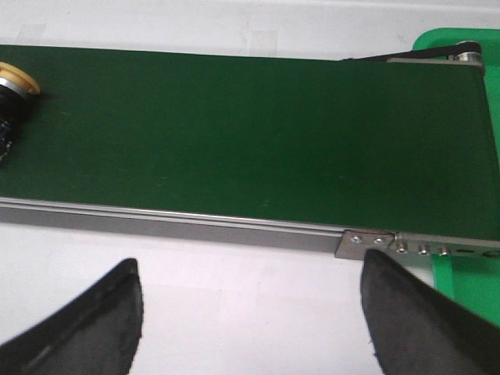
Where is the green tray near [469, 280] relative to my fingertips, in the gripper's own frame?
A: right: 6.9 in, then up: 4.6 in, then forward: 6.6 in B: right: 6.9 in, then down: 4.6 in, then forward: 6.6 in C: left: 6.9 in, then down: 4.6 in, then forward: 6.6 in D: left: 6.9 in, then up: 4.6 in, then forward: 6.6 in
B
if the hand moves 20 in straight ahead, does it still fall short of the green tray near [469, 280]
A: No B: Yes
A
